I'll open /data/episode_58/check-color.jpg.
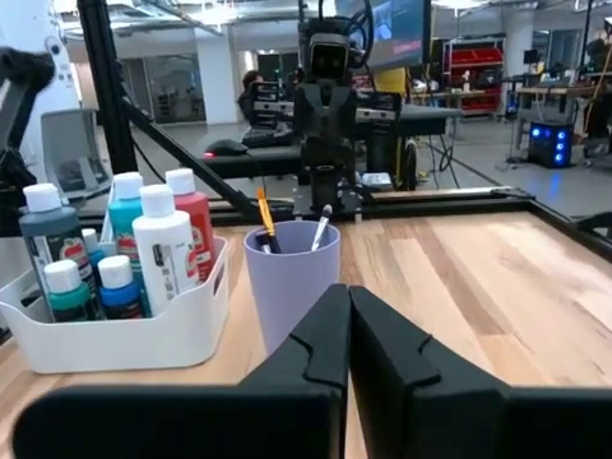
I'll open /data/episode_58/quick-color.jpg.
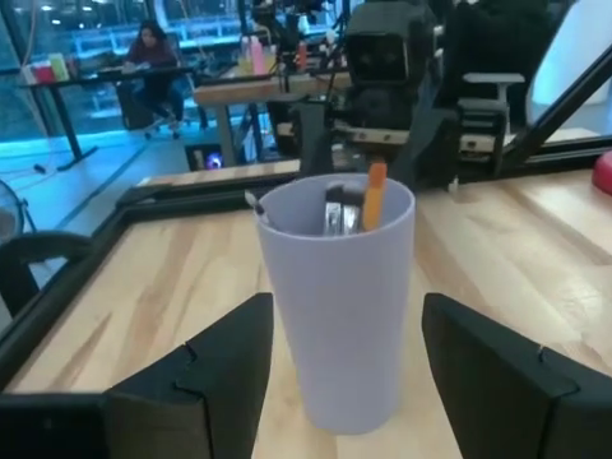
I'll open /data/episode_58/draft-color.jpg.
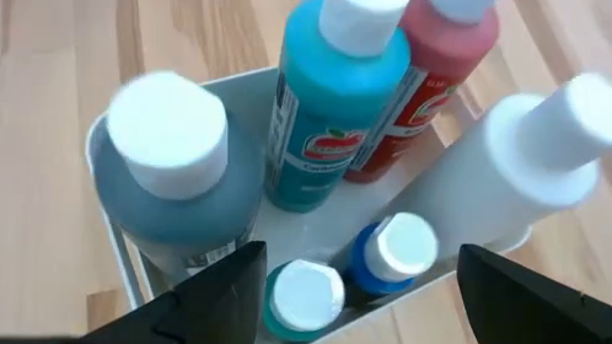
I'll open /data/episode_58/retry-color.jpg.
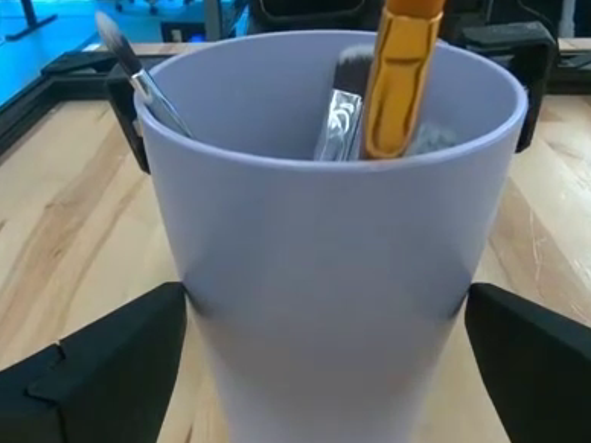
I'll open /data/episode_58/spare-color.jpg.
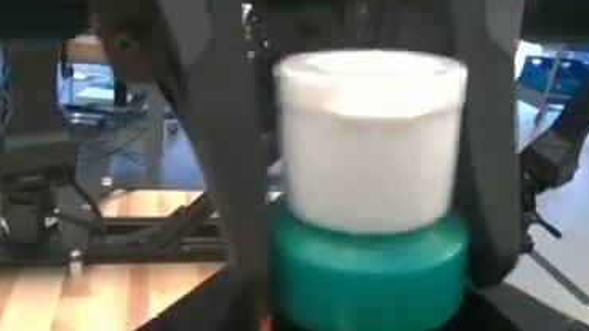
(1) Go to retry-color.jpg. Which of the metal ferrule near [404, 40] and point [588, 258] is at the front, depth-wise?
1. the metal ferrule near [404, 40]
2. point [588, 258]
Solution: 1.
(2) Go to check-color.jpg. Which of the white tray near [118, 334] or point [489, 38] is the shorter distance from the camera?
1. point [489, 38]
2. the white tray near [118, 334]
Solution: 2.
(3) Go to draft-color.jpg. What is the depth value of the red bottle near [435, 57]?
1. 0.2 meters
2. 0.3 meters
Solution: 1.
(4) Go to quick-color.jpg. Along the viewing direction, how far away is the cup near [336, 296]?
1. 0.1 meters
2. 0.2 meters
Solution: 2.
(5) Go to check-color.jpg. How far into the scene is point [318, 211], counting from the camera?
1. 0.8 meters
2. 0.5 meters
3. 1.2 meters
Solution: 1.
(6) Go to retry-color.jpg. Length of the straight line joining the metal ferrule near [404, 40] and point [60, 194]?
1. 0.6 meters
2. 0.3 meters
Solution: 2.
